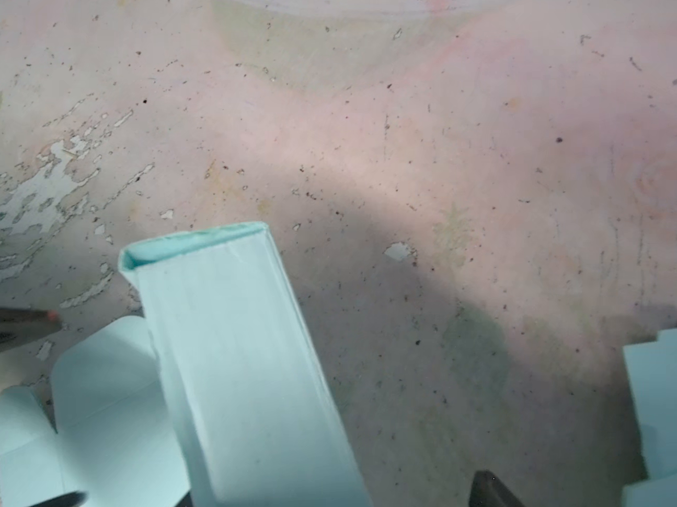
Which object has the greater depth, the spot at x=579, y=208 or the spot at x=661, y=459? The spot at x=579, y=208
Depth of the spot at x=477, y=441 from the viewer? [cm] 16.4 centimeters
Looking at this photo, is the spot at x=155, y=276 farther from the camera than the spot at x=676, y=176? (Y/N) N
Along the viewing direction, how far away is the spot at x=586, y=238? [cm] 18.5 centimeters
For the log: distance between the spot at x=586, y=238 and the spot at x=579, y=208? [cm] 1.6 centimeters
